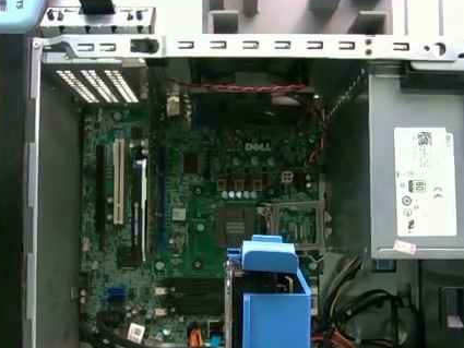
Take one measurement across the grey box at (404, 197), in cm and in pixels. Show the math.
Real size ≈ 12.1 cm
Edge pixels: (401, 90), (407, 258)
Size in the image = sqrt((407 - 401)^2 + (258 - 90)^2) = 168 px
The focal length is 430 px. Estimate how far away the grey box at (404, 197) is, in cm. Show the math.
Depth = focal length * real size / size in the image = 430 * 12.1 / 168 = 31.0 cm
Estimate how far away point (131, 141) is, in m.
0.444
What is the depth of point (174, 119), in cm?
44.8
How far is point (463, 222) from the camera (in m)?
0.304
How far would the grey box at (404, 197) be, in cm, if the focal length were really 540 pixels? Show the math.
Depth = focal length * real size / size in the image = 540 * 12.1 / 168 = 38.9 cm
